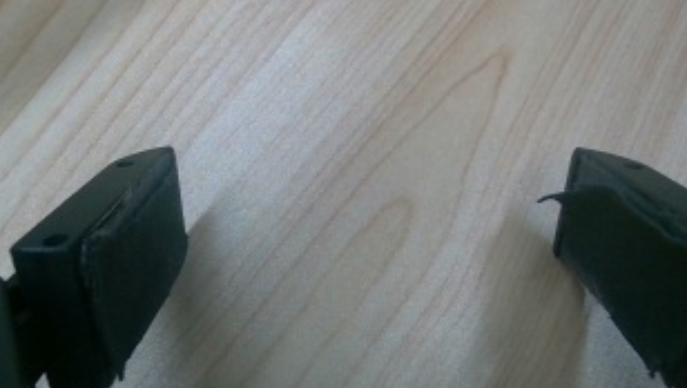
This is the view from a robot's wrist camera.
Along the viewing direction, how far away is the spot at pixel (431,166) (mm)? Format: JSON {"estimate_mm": 110}
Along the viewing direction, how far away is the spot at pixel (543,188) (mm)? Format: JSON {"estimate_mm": 109}
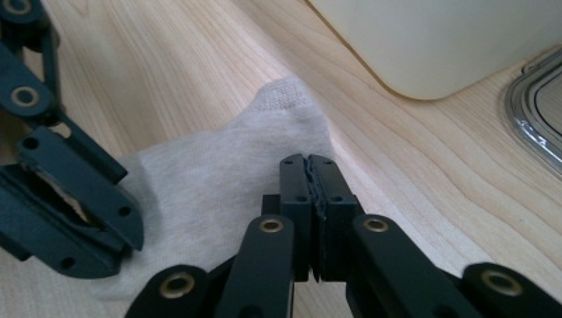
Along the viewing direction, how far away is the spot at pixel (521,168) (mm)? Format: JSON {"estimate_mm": 137}
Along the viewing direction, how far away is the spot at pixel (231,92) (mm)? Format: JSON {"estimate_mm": 150}
